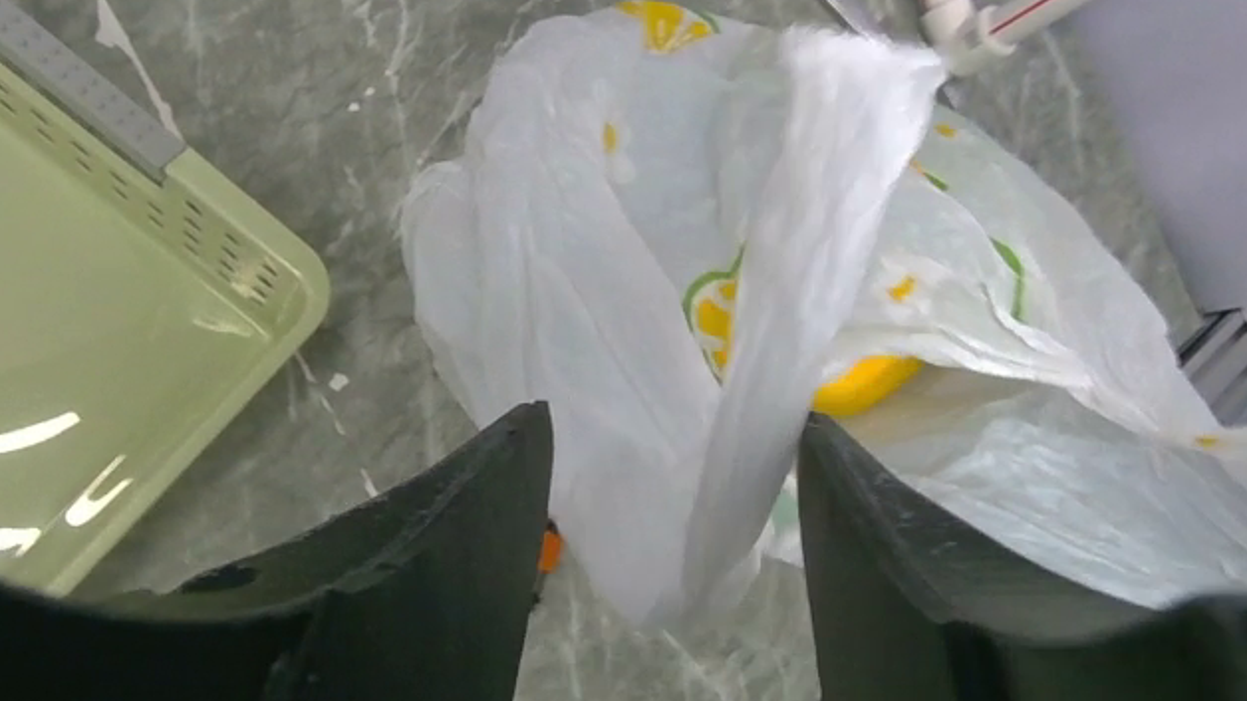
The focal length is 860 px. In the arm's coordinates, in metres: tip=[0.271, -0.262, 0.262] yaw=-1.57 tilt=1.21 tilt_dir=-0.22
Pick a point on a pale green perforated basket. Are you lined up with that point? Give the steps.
Pale green perforated basket: pixel (100, 298)
Going straight down, the gripper lands at: (390, 497)
Offset right in the image: about -0.111 m
Offset up in the image: about 0.066 m
Image right, in the arm's axes = (cos(yaw), sin(yaw)) = (cos(-1.57), sin(-1.57)) = (0.001, -1.000)
Image up, in the arm's axes = (-sin(yaw), cos(yaw)) = (1.000, 0.001)
Move = offset right * image right + offset up * image up = -0.111 * (0.001, -1.000) + 0.066 * (1.000, 0.001) = (0.066, 0.111) m
New position = tip + move = (0.271, -0.262) + (0.066, 0.111) = (0.337, -0.151) m
Length of the move = sqrt(0.066^2 + 0.111^2) = 0.129 m
Lined up (within 0.02 m)? 0.129 >= 0.02, so no
